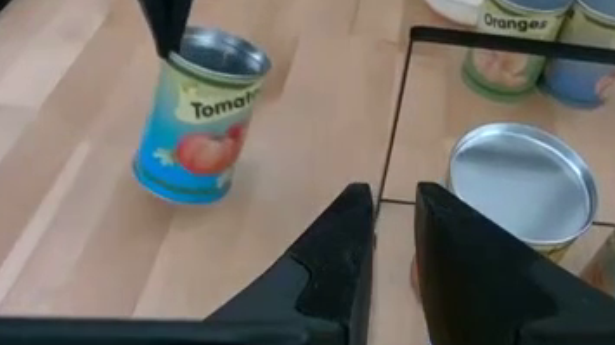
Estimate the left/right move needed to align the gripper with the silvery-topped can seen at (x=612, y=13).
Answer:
My estimate is 20.4 centimetres to the right.
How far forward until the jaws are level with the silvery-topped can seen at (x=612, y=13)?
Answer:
34.1 centimetres in the pointing direction.
